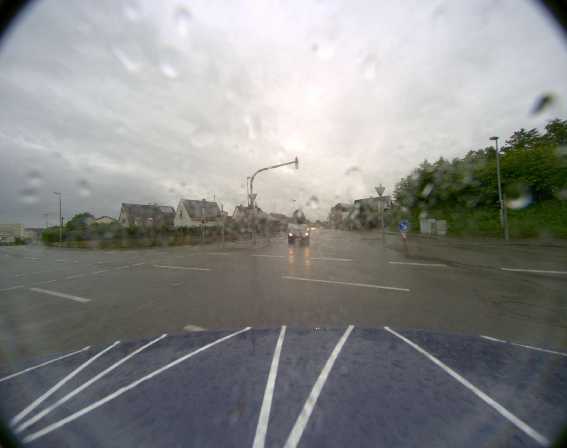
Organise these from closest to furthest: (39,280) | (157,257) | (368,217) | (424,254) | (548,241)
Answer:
(39,280)
(424,254)
(157,257)
(548,241)
(368,217)

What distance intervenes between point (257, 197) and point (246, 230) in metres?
11.8

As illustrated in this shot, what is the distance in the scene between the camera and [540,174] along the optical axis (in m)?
15.9

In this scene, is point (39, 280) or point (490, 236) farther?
point (490, 236)

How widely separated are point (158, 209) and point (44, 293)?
6218 centimetres

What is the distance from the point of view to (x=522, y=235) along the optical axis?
14767 millimetres

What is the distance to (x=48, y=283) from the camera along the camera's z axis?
6.62 meters

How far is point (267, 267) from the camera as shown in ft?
25.6

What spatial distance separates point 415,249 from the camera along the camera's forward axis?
10361mm

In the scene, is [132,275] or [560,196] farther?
[560,196]

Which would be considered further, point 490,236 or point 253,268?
point 490,236

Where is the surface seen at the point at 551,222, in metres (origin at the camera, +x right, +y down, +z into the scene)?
(19.07, -0.27, 14.24)

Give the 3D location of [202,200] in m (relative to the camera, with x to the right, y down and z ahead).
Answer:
(-20.21, -6.21, 48.91)

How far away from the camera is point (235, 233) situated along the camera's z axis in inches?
1002

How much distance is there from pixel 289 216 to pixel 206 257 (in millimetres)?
61306

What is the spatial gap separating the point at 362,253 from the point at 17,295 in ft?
40.4

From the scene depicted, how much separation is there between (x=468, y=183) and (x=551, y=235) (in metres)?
7.38

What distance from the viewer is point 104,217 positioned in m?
59.2

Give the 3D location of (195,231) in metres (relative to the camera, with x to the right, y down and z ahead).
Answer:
(-10.32, 0.65, 23.05)

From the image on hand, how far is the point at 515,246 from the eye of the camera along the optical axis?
11747 mm

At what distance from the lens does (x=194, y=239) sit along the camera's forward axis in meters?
22.9

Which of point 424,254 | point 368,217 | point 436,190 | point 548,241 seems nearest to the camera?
point 424,254

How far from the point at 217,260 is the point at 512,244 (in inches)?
672
